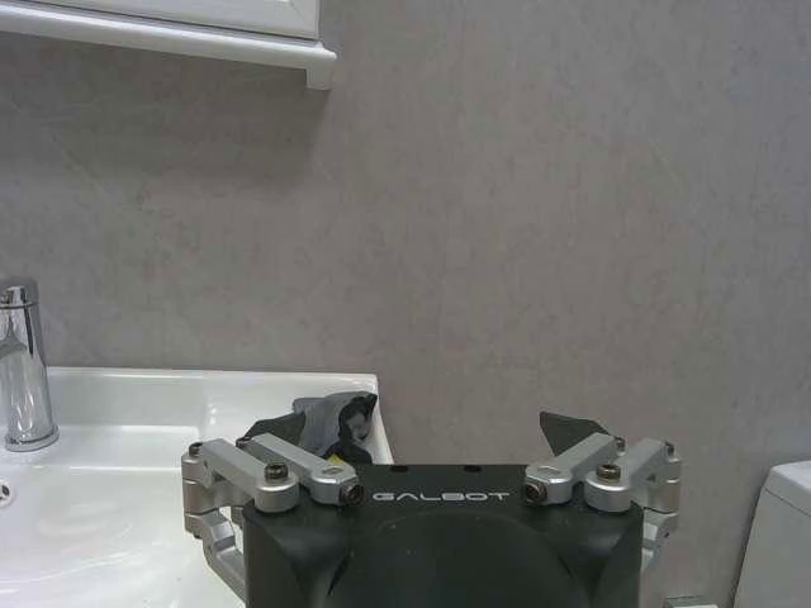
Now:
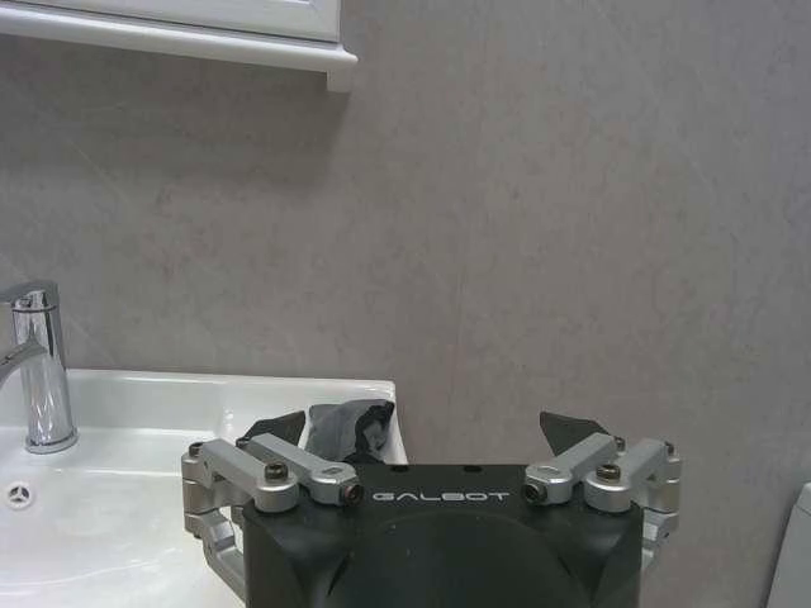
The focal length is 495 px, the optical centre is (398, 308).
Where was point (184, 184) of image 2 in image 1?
[164, 180]
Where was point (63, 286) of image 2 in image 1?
[42, 283]
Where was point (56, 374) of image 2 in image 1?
[36, 372]
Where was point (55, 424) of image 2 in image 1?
[35, 423]
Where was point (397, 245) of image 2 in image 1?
[377, 240]
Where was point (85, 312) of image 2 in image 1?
[65, 309]
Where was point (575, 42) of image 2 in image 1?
[549, 41]
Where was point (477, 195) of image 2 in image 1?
[455, 191]
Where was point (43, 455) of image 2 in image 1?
[23, 453]
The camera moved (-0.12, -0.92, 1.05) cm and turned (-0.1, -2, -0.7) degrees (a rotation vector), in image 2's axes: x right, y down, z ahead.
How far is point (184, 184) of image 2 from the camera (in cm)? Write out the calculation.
In image 1: (164, 180)
Lens distortion: small
With the camera's turn undone = (164, 180) rotated by (0.1, 2, 0.7) degrees = (186, 178)
Parallax in y = 178 - 184 = -6 px, too small to triangulate
Depth by eye ≈ 57.6 cm
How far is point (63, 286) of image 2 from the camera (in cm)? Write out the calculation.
In image 1: (42, 283)
Lens distortion: small
With the camera's turn undone = (42, 283) rotated by (0.1, 2, 0.7) degrees = (68, 279)
Parallax in y = 279 - 286 = -7 px, too small to triangulate
Depth by eye ≈ 58.3 cm
